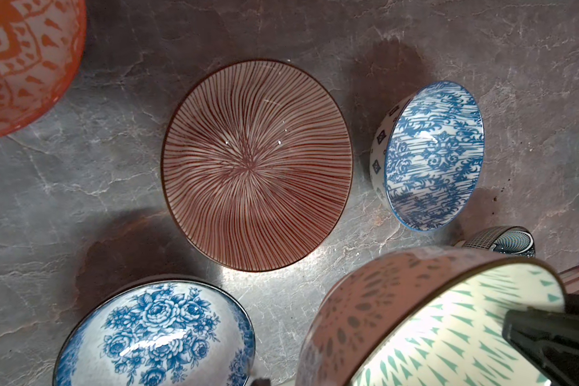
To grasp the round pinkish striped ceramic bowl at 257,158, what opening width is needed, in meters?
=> 0.113 m
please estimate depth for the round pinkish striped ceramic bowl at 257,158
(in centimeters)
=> 21.4 cm
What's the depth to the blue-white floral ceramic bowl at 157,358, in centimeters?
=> 23.5 cm
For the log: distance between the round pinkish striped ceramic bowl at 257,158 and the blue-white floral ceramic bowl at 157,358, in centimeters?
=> 16.5 cm
